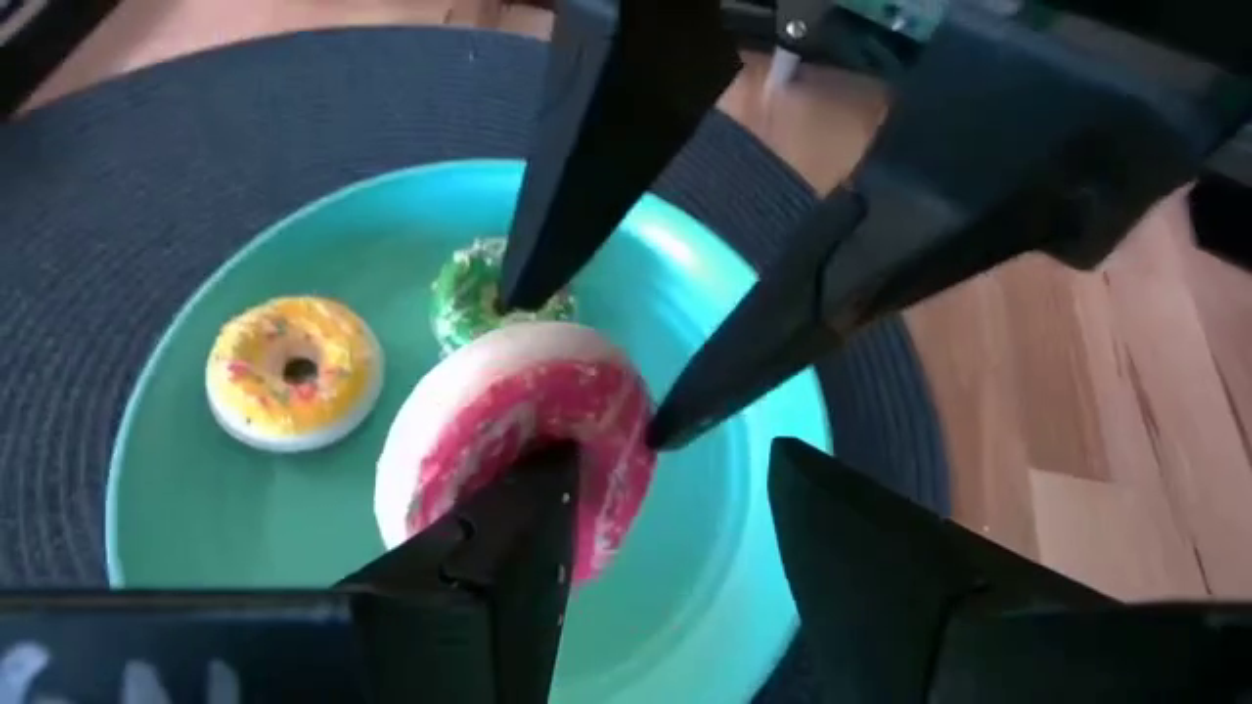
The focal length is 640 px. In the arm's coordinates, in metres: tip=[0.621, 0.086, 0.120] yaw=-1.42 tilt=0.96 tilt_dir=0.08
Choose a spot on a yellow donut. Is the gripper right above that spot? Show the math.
Yellow donut: pixel (294, 378)
Where the gripper would land: (641, 594)
Error right in the image ≈ -0.106 m
Error up in the image ≈ 0.057 m
Image right, in the arm's axes = (cos(yaw), sin(yaw)) = (cos(-1.42), sin(-1.42)) = (0.150, -0.989)
Image up, in the arm's axes = (-sin(yaw), cos(yaw)) = (0.989, 0.150)
Move = error right × image right + error up × image up = -0.106 × (0.150, -0.989) + 0.057 × (0.989, 0.150) = (0.040, 0.113) m
Goal = tip + move = (0.621, 0.086) + (0.040, 0.113) = (0.661, 0.199) m
Length of the move = √(0.040² + 0.113²) = 0.120 m
Lined up (within 0.02 m)? 0.120 ≥ 0.02, so no
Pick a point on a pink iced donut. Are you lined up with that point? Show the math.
Pink iced donut: pixel (536, 384)
Where the gripper would land: (641, 594)
Error right in the image ≈ -0.026 m
Error up in the image ≈ 0.001 m
Image right, in the arm's axes = (cos(yaw), sin(yaw)) = (cos(-1.42), sin(-1.42)) = (0.150, -0.989)
Image up, in the arm's axes = (-sin(yaw), cos(yaw)) = (0.989, 0.150)
Move = error right × image right + error up × image up = -0.026 × (0.150, -0.989) + 0.001 × (0.989, 0.150) = (-0.003, 0.026) m
Goal = tip + move = (0.621, 0.086) + (-0.003, 0.026) = (0.618, 0.112) m
Length of the move = √((-0.003)² + 0.026²) = 0.026 m
Lined up (within 0.02 m)? 0.026 ≥ 0.02, so no
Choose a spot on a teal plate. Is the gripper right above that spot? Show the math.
Teal plate: pixel (237, 517)
Where the gripper would land: (641, 594)
Error right in the image ≈ -0.116 m
Error up in the image ≈ 0.019 m
Image right, in the arm's axes = (cos(yaw), sin(yaw)) = (cos(-1.42), sin(-1.42)) = (0.150, -0.989)
Image up, in the arm's axes = (-sin(yaw), cos(yaw)) = (0.989, 0.150)
Move = error right × image right + error up × image up = -0.116 × (0.150, -0.989) + 0.019 × (0.989, 0.150) = (0.001, 0.118) m
Goal = tip + move = (0.621, 0.086) + (0.001, 0.118) = (0.622, 0.204) m
Length of the move = √(0.001² + 0.118²) = 0.118 m
Lined up (within 0.02 m)? 0.118 ≥ 0.02, so no
